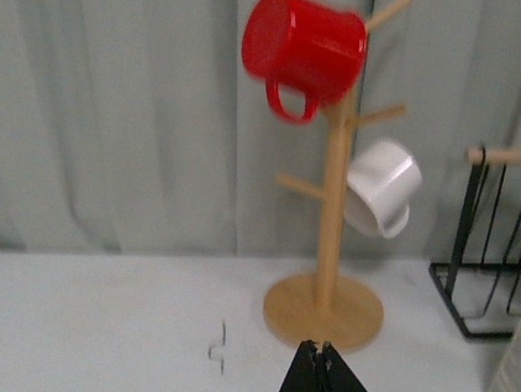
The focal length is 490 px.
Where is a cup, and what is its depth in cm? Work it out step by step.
Location: (304, 47)
Opposite edges: (242, 39), (355, 78)
Span in pixels = sqrt((355 - 242)**2 + (78 - 39)**2) = 120 px
Physical span ~ 9.1 cm
Depth = focal length * physical span / span in pixels = 490 * 9.1 / 120 = 37.2 cm
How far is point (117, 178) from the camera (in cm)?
54.4
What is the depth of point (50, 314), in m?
0.528
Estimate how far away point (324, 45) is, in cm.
35.0
